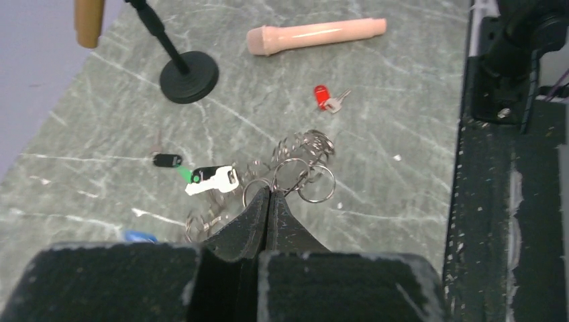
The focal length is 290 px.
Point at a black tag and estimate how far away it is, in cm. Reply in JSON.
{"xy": [164, 160], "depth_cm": 45.9}
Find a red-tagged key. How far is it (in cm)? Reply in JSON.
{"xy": [321, 90], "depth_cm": 46.8}
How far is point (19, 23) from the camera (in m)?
0.475
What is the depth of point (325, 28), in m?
0.482
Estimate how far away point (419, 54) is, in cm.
47.0
